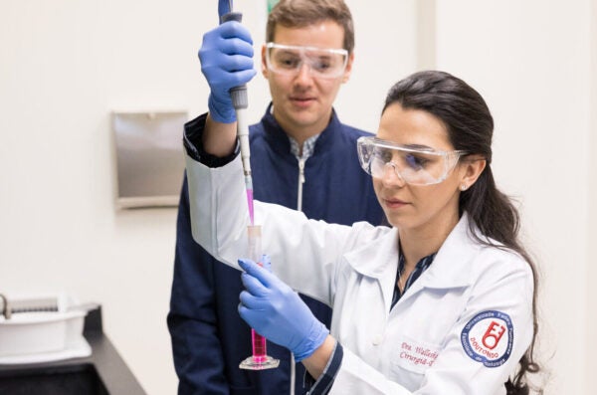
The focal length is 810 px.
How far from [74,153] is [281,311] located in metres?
1.56

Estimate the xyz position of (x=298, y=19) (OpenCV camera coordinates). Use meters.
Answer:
(0.00, -0.42, 1.90)

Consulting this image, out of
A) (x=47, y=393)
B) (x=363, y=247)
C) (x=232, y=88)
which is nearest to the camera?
(x=232, y=88)

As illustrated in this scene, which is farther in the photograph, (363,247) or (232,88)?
(363,247)

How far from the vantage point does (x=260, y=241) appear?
4.78 ft

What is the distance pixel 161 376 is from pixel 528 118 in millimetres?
1571

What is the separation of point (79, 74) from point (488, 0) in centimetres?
141

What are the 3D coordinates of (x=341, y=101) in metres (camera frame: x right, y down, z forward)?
(0.16, -0.34, 2.91)

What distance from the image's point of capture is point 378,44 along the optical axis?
293 cm

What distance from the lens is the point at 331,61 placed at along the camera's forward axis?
1.94 metres

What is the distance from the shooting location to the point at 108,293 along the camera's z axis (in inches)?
108

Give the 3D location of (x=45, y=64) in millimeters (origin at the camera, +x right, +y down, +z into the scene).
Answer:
(-834, -439, 2658)

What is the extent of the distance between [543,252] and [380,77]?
0.86 m

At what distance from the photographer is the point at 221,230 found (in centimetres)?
158

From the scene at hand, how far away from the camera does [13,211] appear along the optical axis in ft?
8.73

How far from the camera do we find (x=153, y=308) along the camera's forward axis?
279 cm

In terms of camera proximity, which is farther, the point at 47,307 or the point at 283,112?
the point at 47,307

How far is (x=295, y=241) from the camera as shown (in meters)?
1.68

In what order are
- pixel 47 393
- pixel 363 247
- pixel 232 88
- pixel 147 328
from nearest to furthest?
pixel 232 88 → pixel 363 247 → pixel 47 393 → pixel 147 328

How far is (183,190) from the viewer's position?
76.8 inches

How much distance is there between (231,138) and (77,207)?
137 cm

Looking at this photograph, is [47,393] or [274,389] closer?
[274,389]

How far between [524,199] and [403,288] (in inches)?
55.9
